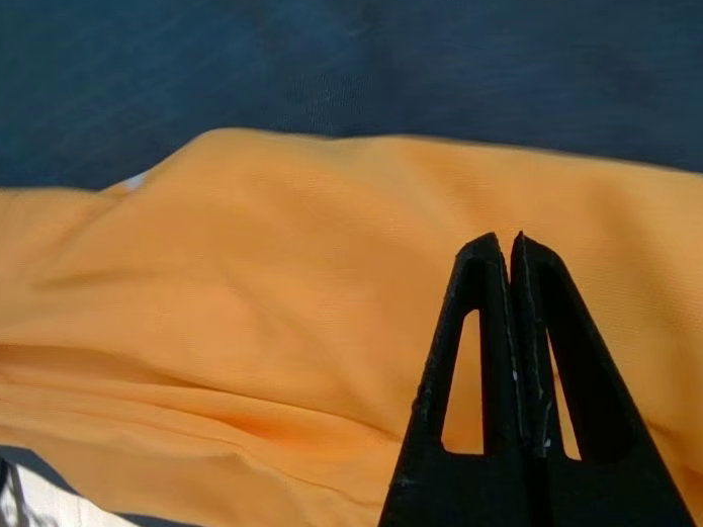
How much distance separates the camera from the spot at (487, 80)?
Looks like 180mm.
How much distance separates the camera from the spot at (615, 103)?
Looks like 163mm.
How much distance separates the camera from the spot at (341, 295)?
Looks like 180mm.
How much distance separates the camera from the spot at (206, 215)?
Looks like 196mm.
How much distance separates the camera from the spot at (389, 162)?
Looks like 170mm.
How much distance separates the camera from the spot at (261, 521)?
Looks like 192mm.
